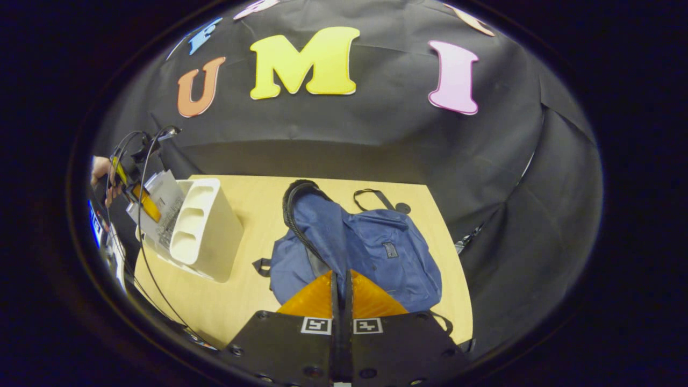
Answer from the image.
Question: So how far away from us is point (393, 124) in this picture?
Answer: 16 in

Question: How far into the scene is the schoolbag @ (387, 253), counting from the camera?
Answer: 13 in

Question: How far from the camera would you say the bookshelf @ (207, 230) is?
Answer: 9 in

